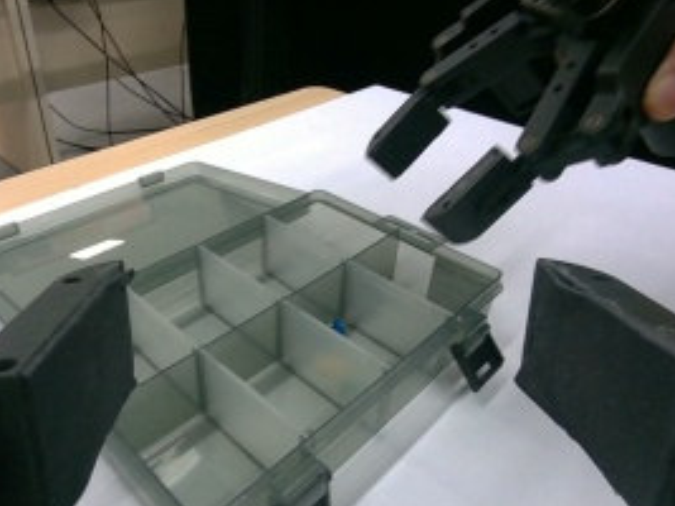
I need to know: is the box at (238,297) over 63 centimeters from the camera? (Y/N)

N

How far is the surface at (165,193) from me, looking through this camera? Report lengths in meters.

Maybe 0.421 meters.

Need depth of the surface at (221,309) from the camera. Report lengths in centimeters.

Maybe 30.1 centimeters.

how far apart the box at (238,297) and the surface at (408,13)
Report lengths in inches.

My estimate is 40.7 inches.

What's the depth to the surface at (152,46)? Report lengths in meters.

Depth: 1.670 meters.

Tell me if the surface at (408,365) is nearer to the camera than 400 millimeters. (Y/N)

Y

